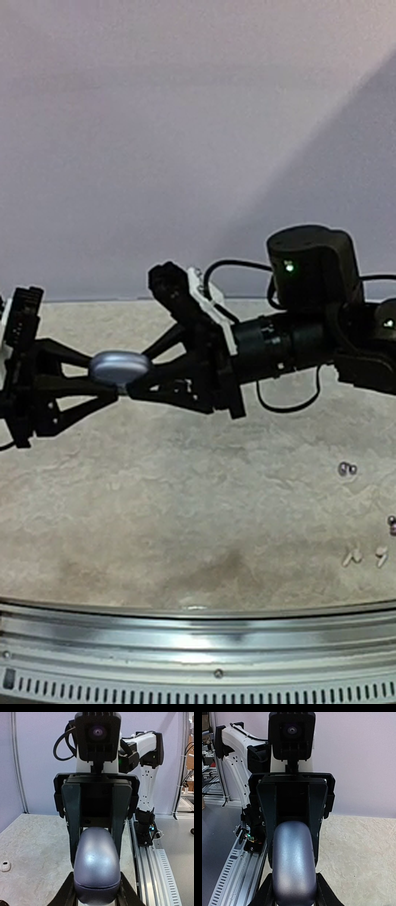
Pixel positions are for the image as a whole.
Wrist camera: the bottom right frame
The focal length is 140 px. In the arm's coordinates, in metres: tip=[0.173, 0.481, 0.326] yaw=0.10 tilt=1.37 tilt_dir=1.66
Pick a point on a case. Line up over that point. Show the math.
Case: pixel (293, 865)
Spot straight below the gripper: (294, 879)
Gap right in the image ~ -0.002 m
Gap up in the image ~ -0.005 m, ignoring height (the point only appears above the landing spot because of the viewpoint)
Image right, in the arm's axes = (cos(yaw), sin(yaw)) = (cos(0.10), sin(0.10)) = (0.995, 0.100)
Image up, in the arm's axes = (-sin(yaw), cos(yaw)) = (-0.100, 0.995)
Move = gap right * image right + gap up * image up = -0.002 * (0.995, 0.100) + (-0.005) * (-0.100, 0.995) = (-0.001, -0.005) m
New position = tip + move = (0.173, 0.481) + (-0.001, -0.005) = (0.172, 0.476) m
Distance to move = sqrt((-0.001)**2 + (-0.005)**2) = 0.005 m
Lined up already (within 0.02 m)? 0.005 < 0.02, so yes
